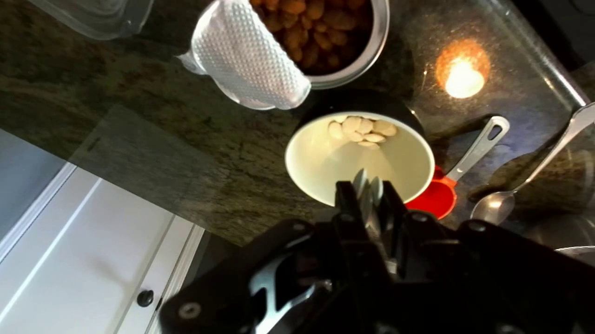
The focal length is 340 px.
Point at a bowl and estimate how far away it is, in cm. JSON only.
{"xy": [325, 159], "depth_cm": 31.0}
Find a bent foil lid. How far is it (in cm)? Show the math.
Position in the image: (236, 54)
Edges: (197, 21), (306, 95)
Size in pixels = √((306 - 197)² + (95 - 21)²) = 132 px
Actual size ≈ 7.6 cm
Distance = focal length × actual size / size in pixels = 340 × 7.6 / 132 = 19.6 cm
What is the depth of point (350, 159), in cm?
31.5
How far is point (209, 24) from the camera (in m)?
0.19
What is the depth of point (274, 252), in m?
0.11
